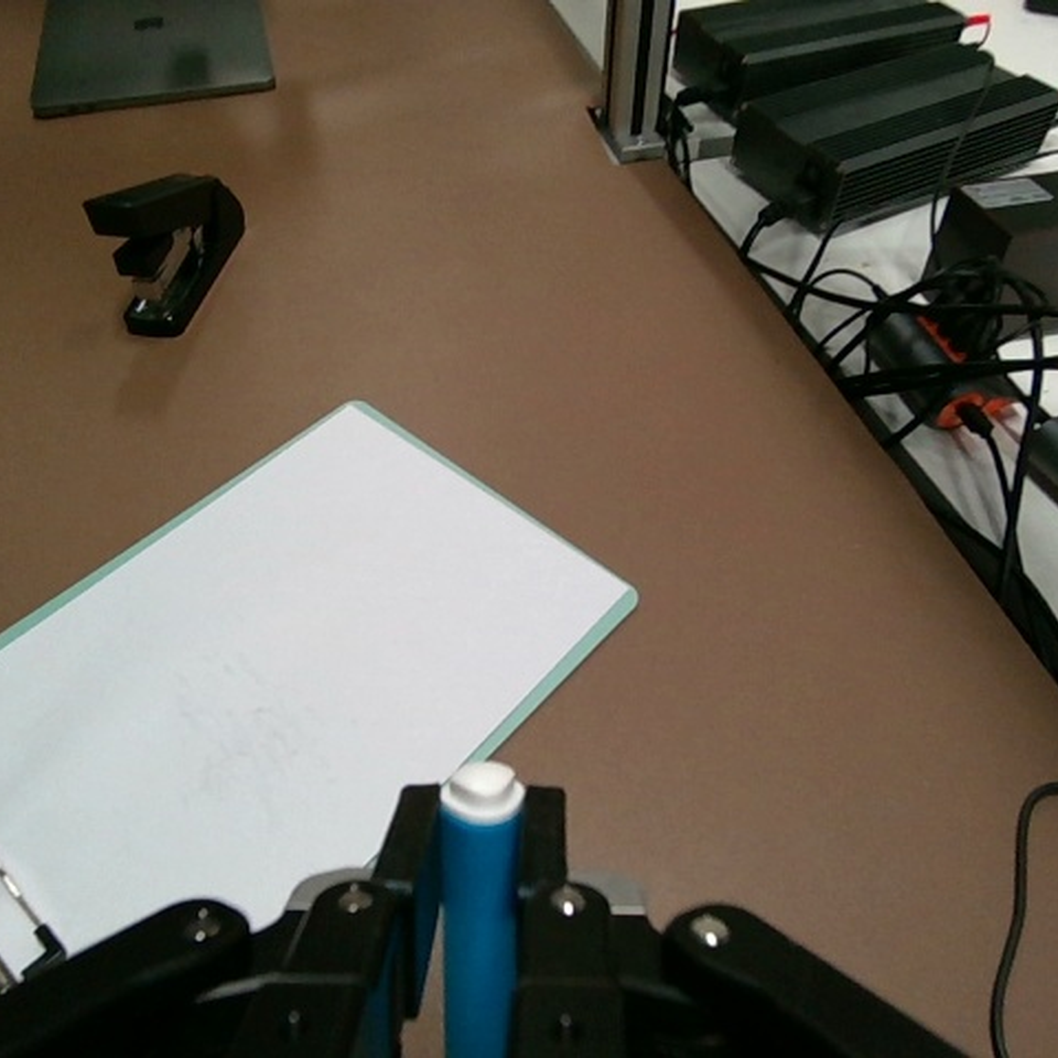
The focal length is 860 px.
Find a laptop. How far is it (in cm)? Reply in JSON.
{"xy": [109, 54], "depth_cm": 81.2}
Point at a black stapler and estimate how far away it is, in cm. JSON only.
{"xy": [177, 221], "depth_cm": 55.2}
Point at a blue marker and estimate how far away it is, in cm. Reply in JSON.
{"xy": [481, 799], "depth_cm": 14.3}
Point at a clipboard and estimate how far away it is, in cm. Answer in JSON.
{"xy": [208, 726], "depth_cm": 38.5}
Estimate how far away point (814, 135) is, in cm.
63.9
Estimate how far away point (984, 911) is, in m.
0.339
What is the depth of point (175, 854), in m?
0.348
